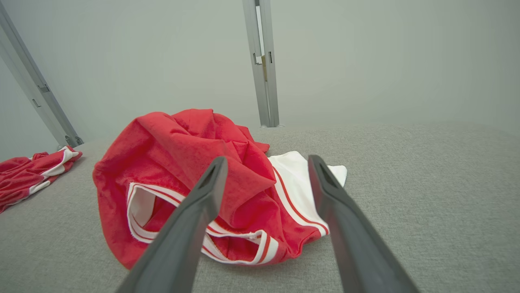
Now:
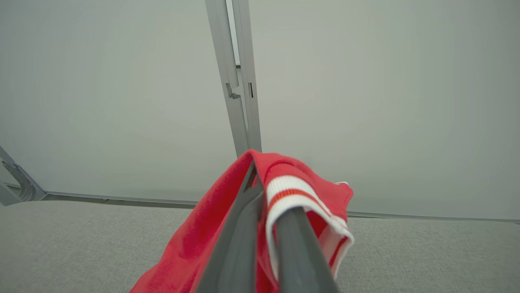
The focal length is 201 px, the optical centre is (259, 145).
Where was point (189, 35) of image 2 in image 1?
[229, 19]
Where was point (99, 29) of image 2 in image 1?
[167, 19]
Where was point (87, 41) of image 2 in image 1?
[157, 27]
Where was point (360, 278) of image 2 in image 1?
[345, 135]
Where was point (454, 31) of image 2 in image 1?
out of view
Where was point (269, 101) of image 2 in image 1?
[283, 64]
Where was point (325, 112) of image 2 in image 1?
[324, 70]
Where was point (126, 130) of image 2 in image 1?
[176, 95]
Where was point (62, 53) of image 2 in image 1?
[137, 37]
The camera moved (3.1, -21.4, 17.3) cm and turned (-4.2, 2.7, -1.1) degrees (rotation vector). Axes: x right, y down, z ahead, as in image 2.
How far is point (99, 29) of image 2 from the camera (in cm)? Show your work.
Same point in image 1: (167, 19)
Lens distortion: too large to triangulate
Estimated depth ≈ 43.3 cm
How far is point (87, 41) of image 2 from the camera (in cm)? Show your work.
Same point in image 1: (157, 27)
Lens distortion: too large to triangulate
Estimated depth ≈ 44.9 cm
